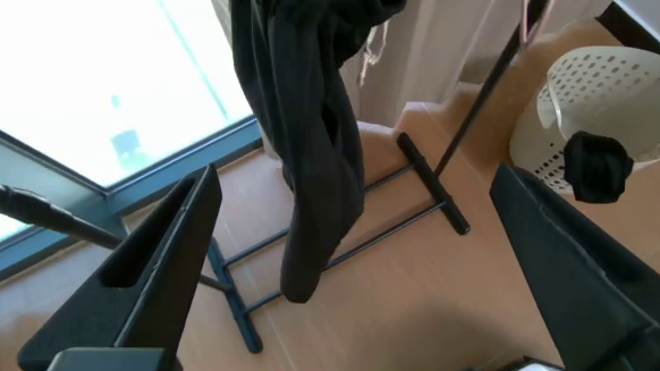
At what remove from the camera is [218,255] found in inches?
47.38

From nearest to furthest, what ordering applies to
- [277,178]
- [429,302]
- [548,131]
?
[548,131], [429,302], [277,178]

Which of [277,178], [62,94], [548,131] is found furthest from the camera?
[277,178]

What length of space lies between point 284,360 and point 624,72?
53.26 inches

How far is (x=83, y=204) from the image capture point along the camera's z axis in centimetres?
107.7

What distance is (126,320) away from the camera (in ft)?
0.368

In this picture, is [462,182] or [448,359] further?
[462,182]

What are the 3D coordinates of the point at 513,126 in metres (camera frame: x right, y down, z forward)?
(0.669, -0.216, 1.355)

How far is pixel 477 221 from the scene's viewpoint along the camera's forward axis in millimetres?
1233

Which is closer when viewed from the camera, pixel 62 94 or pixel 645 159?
pixel 62 94

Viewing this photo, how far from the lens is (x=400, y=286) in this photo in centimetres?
116.8

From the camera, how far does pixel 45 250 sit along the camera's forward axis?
1.205 m

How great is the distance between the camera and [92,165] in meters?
1.124

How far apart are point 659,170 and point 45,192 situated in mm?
1887

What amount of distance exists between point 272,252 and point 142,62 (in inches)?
26.34

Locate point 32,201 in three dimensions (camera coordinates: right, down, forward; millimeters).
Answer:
(-326, 17, 402)

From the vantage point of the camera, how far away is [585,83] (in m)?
1.205

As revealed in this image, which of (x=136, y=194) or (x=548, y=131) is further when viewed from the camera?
(x=136, y=194)

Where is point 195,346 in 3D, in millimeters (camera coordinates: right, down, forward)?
(-414, 495, 1125)

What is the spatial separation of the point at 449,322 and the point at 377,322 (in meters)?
0.222

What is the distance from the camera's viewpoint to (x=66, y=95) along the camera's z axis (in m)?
0.877

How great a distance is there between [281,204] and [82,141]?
0.611 meters

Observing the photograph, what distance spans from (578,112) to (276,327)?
1266 millimetres
